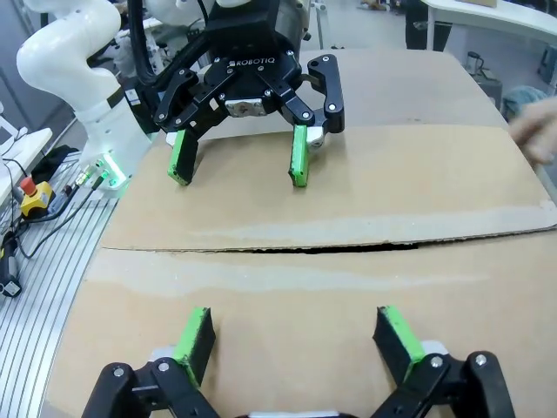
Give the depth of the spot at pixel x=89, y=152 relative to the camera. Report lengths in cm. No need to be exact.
~59 cm.
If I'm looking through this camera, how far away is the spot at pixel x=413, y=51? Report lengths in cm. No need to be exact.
~61 cm.
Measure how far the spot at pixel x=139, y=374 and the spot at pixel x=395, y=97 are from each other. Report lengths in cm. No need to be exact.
~52 cm.
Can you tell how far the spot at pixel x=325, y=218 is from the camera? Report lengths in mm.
~203 mm.
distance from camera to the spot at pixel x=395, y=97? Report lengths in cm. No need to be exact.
~48 cm.
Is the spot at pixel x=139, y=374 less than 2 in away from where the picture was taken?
No.
